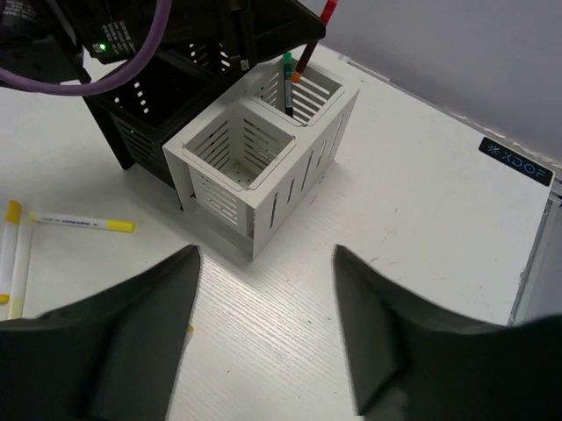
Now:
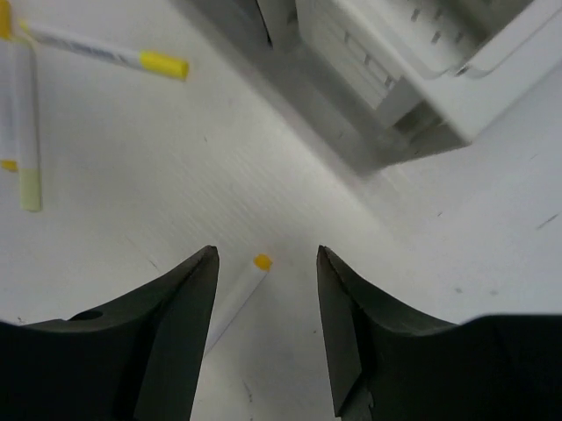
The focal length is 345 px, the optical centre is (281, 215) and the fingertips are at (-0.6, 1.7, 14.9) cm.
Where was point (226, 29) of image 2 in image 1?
[157, 205]
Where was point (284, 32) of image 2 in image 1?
[189, 202]
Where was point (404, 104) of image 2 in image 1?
[243, 215]
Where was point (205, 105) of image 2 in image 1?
[146, 243]
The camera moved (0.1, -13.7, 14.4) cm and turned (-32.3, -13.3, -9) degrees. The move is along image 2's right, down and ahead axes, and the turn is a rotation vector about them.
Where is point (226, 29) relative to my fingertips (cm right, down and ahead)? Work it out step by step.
Same point in image 1: (157, 205)
Lens distortion: small
With the camera's turn undone = (157, 205) rotated by (32.3, 13.3, 9) degrees = (248, -27)
Parallax in y = -27 - 29 = -56 px
Pixels from centre = -27 - 215 = -242 px
Depth = (focal length × move down - pixels from centre × move ahead) / parallax = (345 × (-13.7) - (-242) × 14.4) / (-56) = (-4726.5 - (-3484.8)) / (-56) = -1241.7 / (-56) = 22.2 cm
Right of the camera ≈ -3.6 cm
Down from the camera ≈ -12.1 cm
Offset = (right, down, depth) - fingertips = (-3.6, -12.1, 22.2) - (-0.6, 1.7, 14.9) = (-3.0, -13.8, 7.3) cm
Would the fingertips close on that exact spot? no
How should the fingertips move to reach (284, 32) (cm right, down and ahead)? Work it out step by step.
Same point in image 1: (189, 202)
Lens distortion: small
With the camera's turn undone = (189, 202) rotated by (32.3, 13.3, 9) degrees = (284, -28)
Parallax in y = -28 - 32 = -60 px
Pixels from centre = -28 - 215 = -243 px
Depth = (focal length × move down - pixels from centre × move ahead) / parallax = (345 × (-13.7) - (-243) × 14.4) / (-60) = (-4726.5 - (-3499.2)) / (-60) = -1227.3 / (-60) = 20.5 cm
Right of the camera = (x - centre x) × depth / focal length = (284 - 281) × 20.5 / 345 = 0.2 cm
Down from the camera = (y - centre y) × depth / focal length = (32 - 215) × 20.5 / 345 = -10.9 cm
Offset = (right, down, depth) - fingertips = (0.2, -10.9, 20.5) - (-0.6, 1.7, 14.9) = (0.8, -12.6, 5.6) cm
Would the fingertips close on that exact spot? no
